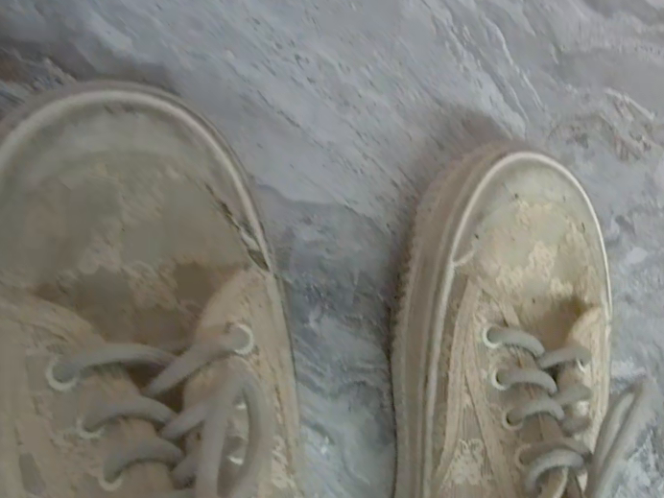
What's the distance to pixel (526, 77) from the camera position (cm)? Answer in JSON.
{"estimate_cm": 33.7}
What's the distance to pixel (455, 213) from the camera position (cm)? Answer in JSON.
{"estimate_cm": 25.6}
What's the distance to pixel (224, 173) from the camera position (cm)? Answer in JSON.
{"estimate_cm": 23.1}
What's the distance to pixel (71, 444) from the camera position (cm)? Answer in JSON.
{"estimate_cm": 19.0}
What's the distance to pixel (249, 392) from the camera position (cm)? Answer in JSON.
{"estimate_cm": 20.1}
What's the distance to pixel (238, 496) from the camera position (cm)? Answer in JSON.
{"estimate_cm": 17.5}
